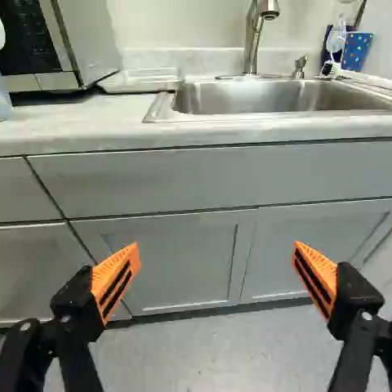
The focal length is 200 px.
I'd like to know the width of the blue dotted cup at (355, 50). Measure in millimetres. Return JSON. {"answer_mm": 82}
How far from the camera would you say the metal sink at (271, 98) is? Measure in millimetres. Return JSON. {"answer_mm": 750}
